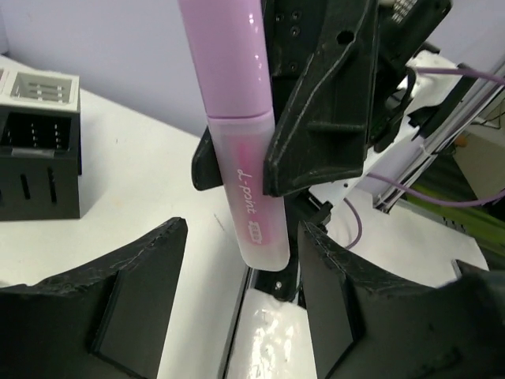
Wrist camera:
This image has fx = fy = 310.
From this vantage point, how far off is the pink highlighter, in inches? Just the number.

3.4

